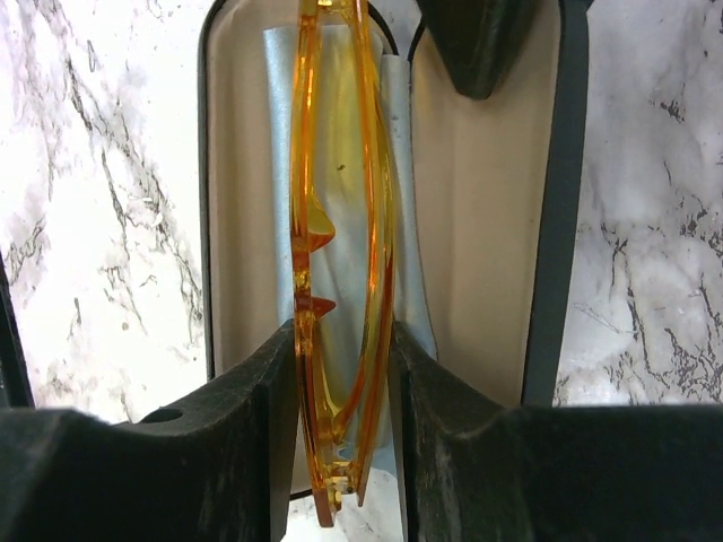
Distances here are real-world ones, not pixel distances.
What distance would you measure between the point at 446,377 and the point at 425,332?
4.5cm

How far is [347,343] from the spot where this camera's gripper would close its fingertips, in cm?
1.0

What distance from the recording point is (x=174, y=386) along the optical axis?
19.8cm

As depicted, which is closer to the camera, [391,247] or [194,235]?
[391,247]

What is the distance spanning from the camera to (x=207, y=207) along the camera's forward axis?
5.49 inches

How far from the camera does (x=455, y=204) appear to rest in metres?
0.125

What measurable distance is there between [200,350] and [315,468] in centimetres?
8.3

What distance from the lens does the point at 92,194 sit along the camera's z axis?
19.4 cm

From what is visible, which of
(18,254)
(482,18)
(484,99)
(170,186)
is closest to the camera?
(482,18)

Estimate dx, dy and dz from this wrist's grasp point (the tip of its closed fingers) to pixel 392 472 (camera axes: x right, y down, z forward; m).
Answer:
(0.016, 0.057, 0.021)

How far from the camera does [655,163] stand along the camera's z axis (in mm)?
130

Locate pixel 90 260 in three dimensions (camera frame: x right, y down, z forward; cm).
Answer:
(-12.5, -0.6, 20.1)

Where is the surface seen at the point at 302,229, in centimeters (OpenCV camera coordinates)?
(-1.8, -1.3, 12.8)

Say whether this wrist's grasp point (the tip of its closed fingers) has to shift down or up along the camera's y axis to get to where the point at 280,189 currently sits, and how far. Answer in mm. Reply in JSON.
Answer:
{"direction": "up", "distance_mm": 45}

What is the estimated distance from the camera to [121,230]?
19.2 centimetres

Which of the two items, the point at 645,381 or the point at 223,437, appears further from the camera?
the point at 645,381

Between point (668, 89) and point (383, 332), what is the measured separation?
10.9 cm

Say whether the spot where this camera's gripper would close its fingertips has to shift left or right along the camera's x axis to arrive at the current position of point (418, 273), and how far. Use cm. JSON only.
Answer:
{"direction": "right", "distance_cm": 2.2}

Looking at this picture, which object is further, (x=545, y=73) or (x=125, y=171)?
(x=125, y=171)

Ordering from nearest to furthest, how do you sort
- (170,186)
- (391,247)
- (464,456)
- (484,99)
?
(464,456), (484,99), (391,247), (170,186)

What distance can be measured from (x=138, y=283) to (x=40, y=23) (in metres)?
0.119

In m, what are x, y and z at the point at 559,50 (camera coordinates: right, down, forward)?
(0.040, -0.046, 0.089)

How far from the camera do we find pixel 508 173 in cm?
10.5

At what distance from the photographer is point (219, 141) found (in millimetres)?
134

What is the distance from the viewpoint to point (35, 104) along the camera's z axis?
0.641 feet

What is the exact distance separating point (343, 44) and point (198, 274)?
0.108m
